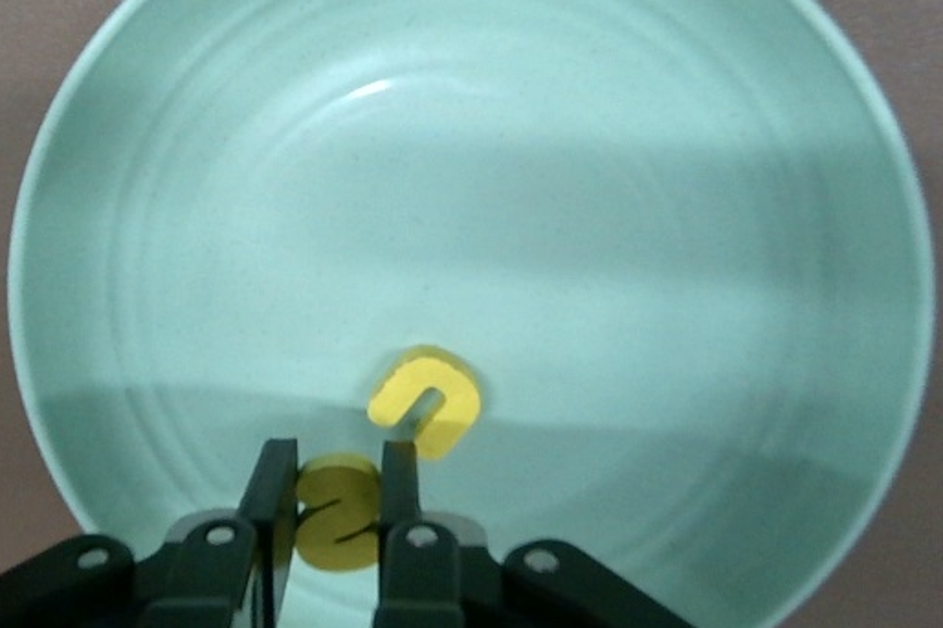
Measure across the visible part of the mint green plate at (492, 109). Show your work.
True span ~ 18.9 cm
Opposite edges: (31, 154), (931, 302)
Apparent span = sqrt((931 - 31)**2 + (302 - 154)**2) = 912 px
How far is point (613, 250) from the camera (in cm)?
16.8
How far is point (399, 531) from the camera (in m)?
0.119
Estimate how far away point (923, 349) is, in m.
0.145
